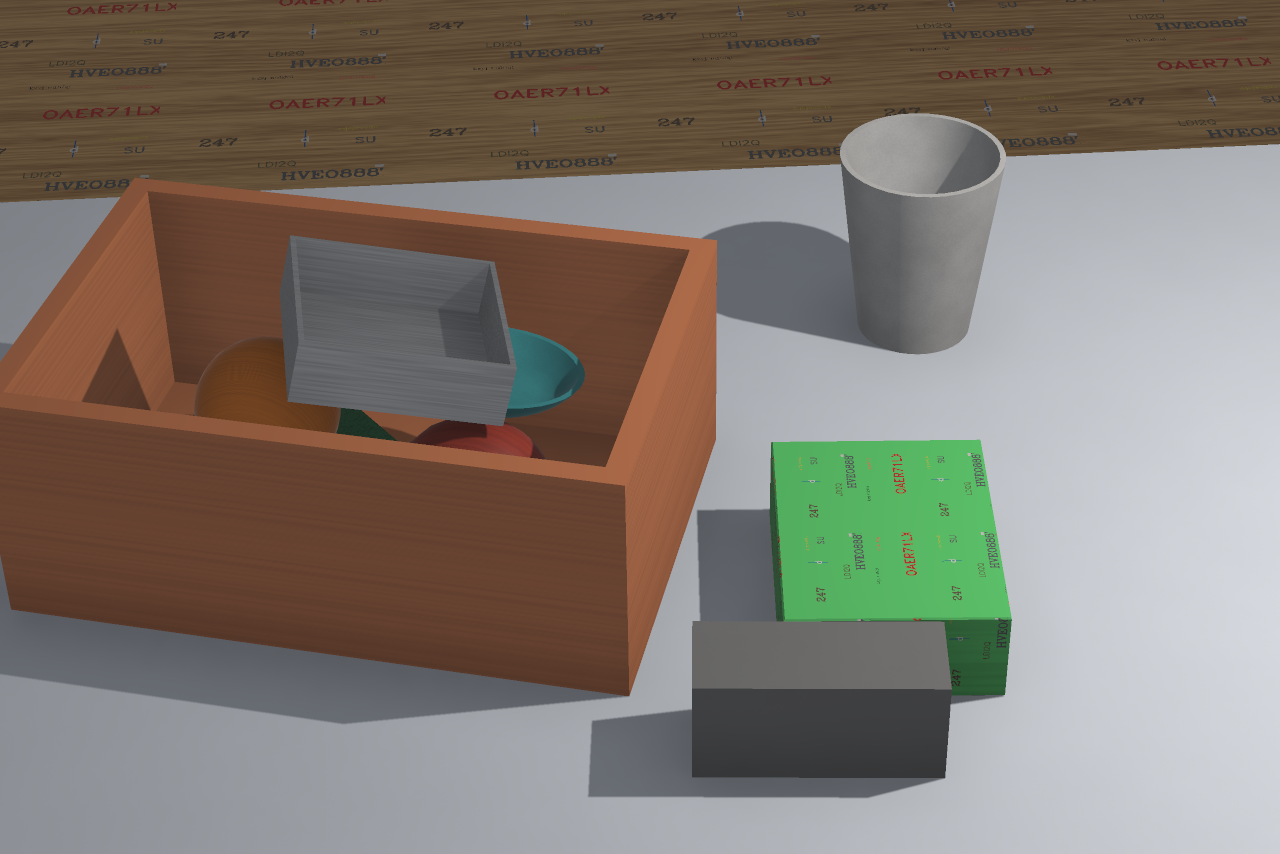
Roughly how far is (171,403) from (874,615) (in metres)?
0.418

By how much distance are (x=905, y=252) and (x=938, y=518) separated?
0.195m

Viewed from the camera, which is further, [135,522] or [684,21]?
[684,21]

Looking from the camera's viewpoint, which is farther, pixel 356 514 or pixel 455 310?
pixel 455 310

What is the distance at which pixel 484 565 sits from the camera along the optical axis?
46.20 inches

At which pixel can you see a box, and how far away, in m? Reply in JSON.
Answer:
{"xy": [893, 545], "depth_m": 1.212}

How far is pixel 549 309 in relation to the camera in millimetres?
1319

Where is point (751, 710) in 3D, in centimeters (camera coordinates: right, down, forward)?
(4.8, 12.1, 113.4)

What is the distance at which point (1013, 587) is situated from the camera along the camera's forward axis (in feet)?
4.130

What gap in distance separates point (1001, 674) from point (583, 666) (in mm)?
188

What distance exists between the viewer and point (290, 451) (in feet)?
3.805

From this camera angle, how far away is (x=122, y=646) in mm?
1233

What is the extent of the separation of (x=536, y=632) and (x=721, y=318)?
312 millimetres

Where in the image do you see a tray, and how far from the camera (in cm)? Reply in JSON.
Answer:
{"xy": [395, 332], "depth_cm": 126.5}

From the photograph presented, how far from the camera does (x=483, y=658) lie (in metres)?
1.206

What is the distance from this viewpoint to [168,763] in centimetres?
116.9

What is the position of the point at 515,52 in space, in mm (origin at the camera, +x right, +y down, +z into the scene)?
(-166, -500, 3541)

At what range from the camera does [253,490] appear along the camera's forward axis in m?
1.178

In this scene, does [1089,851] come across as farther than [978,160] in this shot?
No
